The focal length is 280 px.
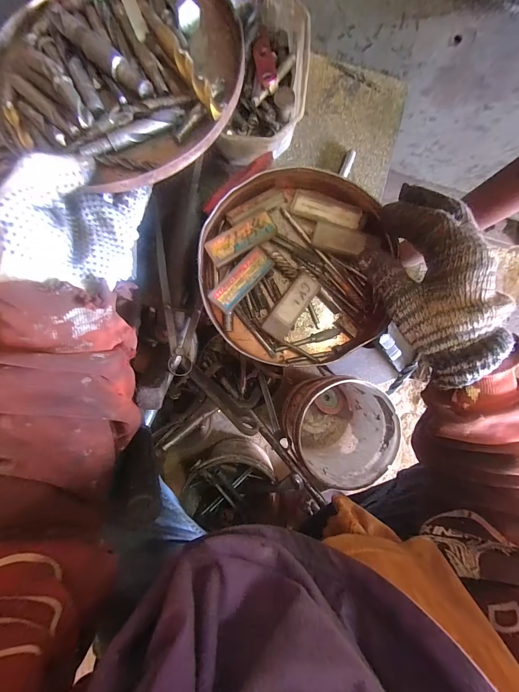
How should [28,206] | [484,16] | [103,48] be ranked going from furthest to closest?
[484,16] > [103,48] > [28,206]

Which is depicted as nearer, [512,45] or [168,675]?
[168,675]

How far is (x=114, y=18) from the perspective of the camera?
0.752 ft

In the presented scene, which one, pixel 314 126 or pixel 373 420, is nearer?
pixel 314 126

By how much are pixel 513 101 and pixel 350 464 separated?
0.616 metres

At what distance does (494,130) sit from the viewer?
41.4 centimetres

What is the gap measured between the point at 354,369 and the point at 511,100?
0.461m

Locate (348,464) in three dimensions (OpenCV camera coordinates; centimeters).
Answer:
(18.3, 24.4, 58.6)

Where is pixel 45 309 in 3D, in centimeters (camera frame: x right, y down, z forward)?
(-14.9, -2.5, 19.7)

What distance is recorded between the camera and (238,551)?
0.247 m

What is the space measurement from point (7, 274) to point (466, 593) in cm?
41.3

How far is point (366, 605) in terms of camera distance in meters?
0.209

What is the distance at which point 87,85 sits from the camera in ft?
0.707

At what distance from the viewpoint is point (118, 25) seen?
0.228 metres

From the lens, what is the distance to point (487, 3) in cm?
29.1

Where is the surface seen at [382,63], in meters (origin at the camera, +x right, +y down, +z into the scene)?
(0.158, -0.363, 0.366)

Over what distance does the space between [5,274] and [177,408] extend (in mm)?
476

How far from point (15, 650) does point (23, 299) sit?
0.713 feet

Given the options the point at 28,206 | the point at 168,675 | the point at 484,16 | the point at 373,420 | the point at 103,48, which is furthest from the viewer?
the point at 373,420

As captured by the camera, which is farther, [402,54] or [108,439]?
[402,54]

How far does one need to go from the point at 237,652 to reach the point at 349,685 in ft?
0.247

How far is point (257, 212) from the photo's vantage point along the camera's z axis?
296 millimetres

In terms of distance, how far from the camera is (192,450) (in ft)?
2.205
